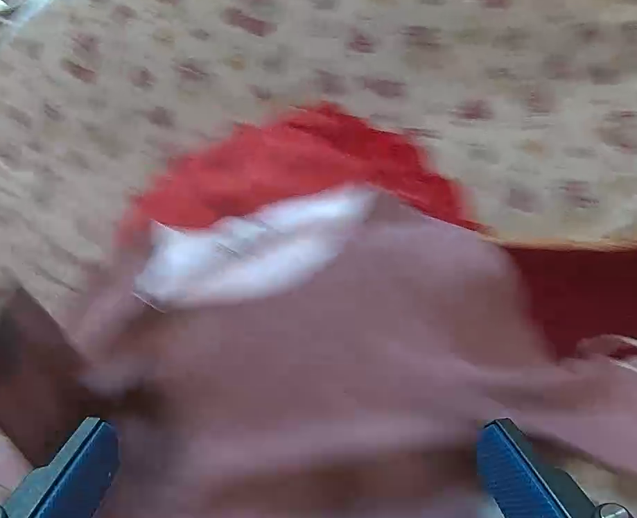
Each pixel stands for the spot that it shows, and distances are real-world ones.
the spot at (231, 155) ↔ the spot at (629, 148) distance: 41.7 cm
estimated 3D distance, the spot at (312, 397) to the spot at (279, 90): 32.7 cm
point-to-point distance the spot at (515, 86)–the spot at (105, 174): 51.3 cm
